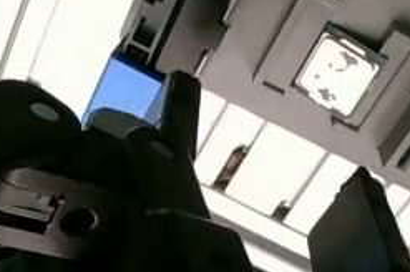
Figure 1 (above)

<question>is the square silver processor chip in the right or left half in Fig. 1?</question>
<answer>Right</answer>
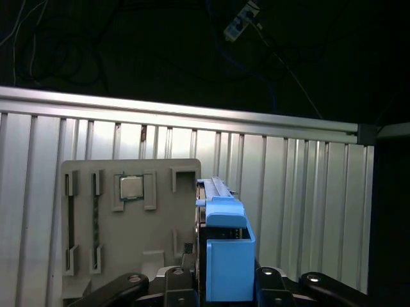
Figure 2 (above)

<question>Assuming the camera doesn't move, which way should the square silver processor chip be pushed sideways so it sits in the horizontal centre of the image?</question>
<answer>Right</answer>
